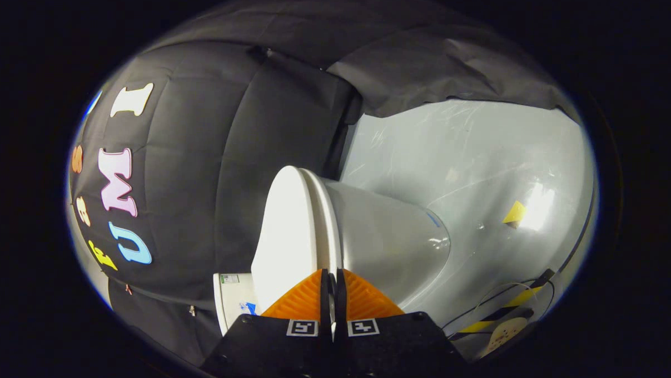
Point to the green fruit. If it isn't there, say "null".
null
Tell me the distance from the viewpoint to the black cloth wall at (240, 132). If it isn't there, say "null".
roughly 0.566 m
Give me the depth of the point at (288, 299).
roughly 0.086 m
